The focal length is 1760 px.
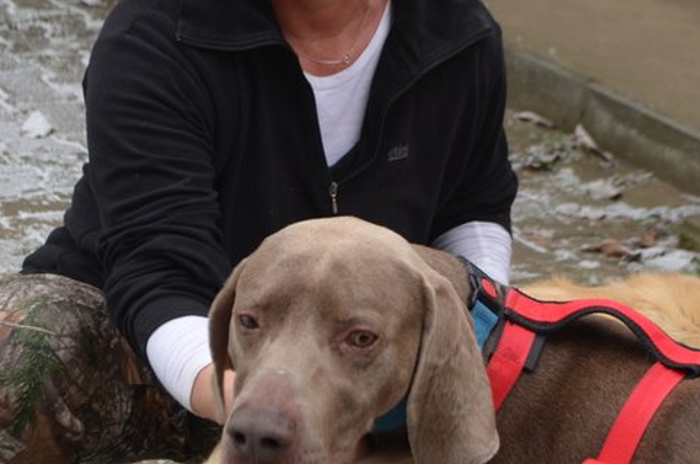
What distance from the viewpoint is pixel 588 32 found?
7.22 meters

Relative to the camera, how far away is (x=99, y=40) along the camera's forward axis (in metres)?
3.27

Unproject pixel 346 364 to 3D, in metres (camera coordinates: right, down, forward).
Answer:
(0.00, 0.19, 2.53)

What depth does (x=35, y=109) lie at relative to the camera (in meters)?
6.80

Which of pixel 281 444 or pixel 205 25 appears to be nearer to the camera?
pixel 281 444

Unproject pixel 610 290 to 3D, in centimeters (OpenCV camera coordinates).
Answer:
(57, 13, 383)

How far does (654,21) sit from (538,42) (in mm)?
683

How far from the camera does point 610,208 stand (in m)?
6.09

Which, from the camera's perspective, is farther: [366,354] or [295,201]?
[295,201]

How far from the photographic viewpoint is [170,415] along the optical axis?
11.2 feet

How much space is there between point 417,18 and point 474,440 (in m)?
1.06

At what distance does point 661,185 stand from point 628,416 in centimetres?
367

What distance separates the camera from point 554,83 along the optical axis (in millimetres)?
6717

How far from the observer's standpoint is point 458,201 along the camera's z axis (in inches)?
141

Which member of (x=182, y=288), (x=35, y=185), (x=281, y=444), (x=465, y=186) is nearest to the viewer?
(x=281, y=444)

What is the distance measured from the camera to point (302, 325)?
2533 millimetres

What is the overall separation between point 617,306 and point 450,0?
802 mm

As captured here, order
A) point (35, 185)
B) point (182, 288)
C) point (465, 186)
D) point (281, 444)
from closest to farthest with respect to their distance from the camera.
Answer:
point (281, 444)
point (182, 288)
point (465, 186)
point (35, 185)

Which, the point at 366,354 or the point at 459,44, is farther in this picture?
the point at 459,44

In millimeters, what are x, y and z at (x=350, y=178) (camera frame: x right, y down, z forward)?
(1, -101, 3301)

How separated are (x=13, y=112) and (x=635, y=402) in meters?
4.48

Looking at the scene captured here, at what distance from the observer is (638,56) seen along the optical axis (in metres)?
6.96

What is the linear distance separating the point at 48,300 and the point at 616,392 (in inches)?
43.0
